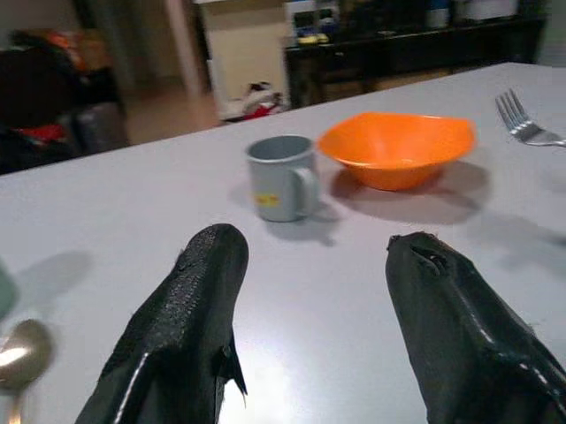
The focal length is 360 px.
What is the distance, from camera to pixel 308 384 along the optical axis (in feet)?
0.768

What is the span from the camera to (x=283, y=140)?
0.422 m

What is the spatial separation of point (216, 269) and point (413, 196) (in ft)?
1.272

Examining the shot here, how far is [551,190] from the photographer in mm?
407

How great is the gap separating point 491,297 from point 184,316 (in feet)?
0.185

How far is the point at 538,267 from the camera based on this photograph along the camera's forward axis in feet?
1.008

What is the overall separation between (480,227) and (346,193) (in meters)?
0.152

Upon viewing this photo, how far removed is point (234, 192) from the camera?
47.5cm

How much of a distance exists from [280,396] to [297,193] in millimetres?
202

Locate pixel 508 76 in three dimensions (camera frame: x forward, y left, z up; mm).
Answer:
(876, -550, 337)

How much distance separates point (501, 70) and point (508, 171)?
0.641 metres

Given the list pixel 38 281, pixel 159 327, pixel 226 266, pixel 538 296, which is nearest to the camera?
pixel 159 327

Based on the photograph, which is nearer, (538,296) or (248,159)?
(538,296)

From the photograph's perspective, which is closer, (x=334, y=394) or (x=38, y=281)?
(x=334, y=394)

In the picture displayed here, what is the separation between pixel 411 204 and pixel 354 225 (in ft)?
0.260

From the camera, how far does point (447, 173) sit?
1.516 feet

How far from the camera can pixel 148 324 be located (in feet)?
0.201

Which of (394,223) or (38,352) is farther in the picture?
(394,223)

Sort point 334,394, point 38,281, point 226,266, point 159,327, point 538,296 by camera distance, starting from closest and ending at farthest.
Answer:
1. point 159,327
2. point 226,266
3. point 334,394
4. point 538,296
5. point 38,281

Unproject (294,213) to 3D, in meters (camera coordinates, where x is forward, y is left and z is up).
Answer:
(0.390, -0.010, -0.001)

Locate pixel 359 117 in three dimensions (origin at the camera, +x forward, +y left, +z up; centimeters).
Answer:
(50.9, -10.5, 13.6)

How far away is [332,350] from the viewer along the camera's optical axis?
0.835 feet

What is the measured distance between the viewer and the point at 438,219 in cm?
38.2
